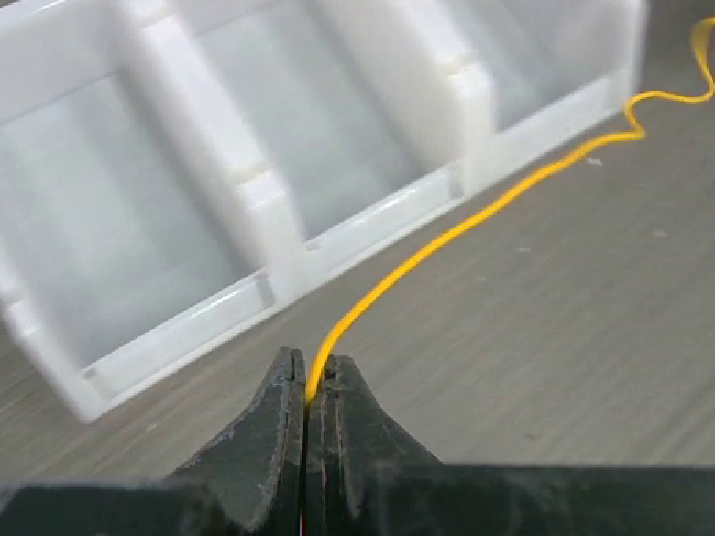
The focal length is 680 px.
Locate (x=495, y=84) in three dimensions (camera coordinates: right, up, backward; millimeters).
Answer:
(88, 117, -440)

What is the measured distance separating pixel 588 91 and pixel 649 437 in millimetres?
208

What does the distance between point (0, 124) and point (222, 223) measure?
0.132 meters

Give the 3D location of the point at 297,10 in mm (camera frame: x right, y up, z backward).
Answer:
(-37, 160, -422)

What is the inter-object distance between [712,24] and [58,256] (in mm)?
465

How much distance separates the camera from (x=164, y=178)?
0.379 meters

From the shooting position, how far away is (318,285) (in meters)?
0.356

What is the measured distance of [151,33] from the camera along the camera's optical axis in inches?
12.49

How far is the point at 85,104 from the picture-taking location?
0.378 m

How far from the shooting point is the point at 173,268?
0.369 metres

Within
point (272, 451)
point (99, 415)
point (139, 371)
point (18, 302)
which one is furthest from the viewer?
point (99, 415)

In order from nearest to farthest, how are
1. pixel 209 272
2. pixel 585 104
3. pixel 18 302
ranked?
pixel 18 302, pixel 209 272, pixel 585 104

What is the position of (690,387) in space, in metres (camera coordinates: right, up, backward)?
(0.204, -0.073, -0.422)

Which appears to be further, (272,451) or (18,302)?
(18,302)

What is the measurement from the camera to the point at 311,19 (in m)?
0.422

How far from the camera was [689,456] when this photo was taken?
41.0 centimetres

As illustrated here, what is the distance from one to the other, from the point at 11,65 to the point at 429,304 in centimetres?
25.4

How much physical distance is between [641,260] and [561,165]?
3.07 inches

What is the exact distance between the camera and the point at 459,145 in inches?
14.24

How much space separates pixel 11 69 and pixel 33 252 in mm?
93

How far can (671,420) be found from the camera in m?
0.414

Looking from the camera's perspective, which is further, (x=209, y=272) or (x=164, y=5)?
(x=209, y=272)

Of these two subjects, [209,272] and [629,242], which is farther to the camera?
[629,242]
